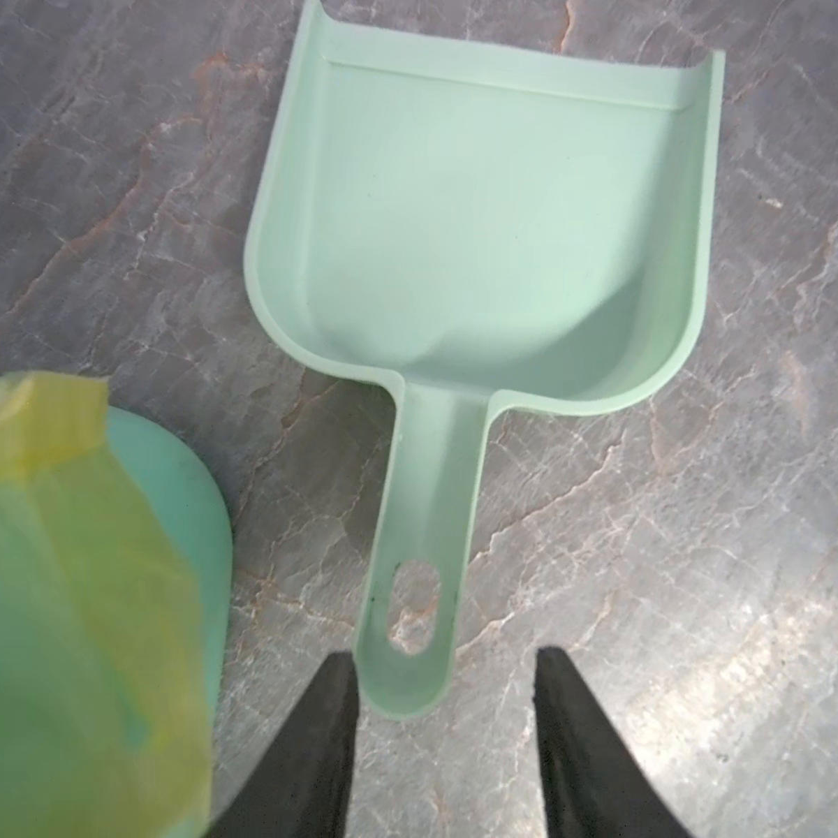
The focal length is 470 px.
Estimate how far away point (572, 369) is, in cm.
16.6
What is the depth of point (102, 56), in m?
0.185
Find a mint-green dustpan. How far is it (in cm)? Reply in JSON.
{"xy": [483, 217], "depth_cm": 17.0}
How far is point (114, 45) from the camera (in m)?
0.184
